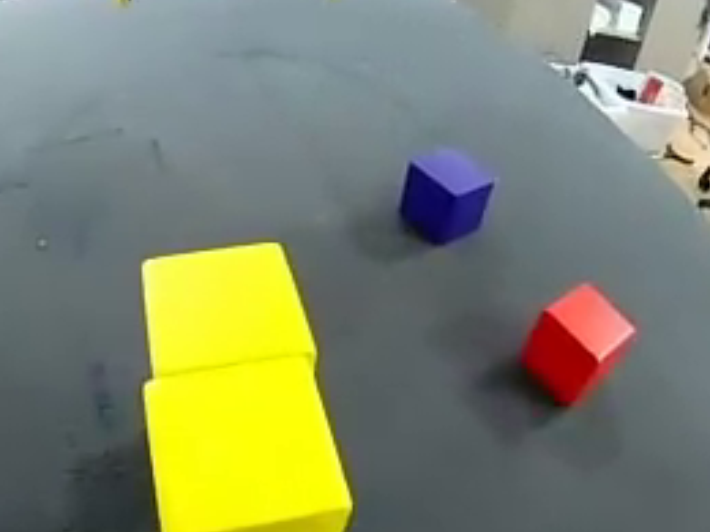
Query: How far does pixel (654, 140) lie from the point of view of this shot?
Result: roughly 205.9 cm
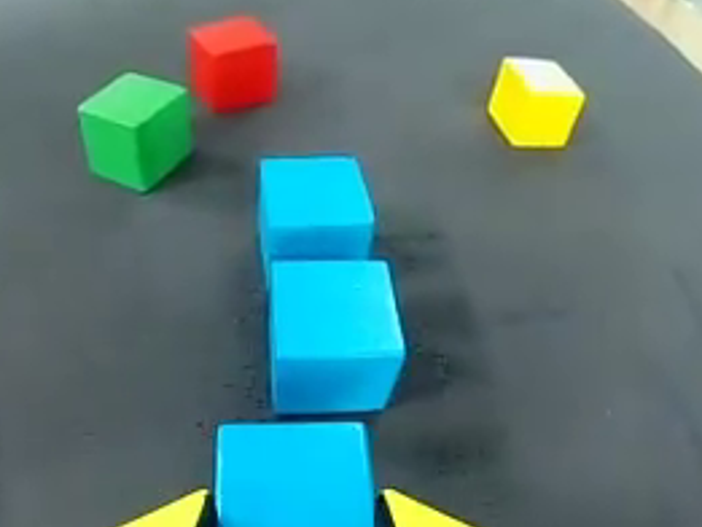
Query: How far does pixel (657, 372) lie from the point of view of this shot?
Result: roughly 17.4 cm
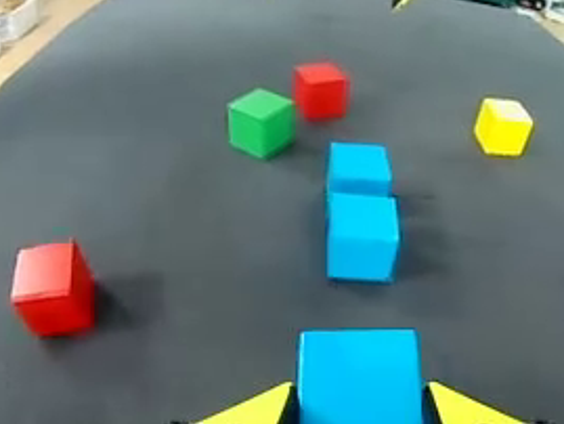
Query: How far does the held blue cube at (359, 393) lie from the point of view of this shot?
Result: roughly 9.3 cm
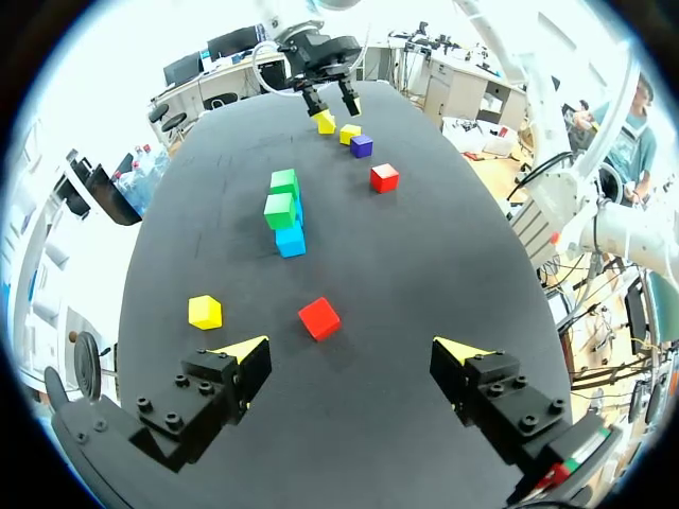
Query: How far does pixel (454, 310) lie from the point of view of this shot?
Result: roughly 23.7 cm
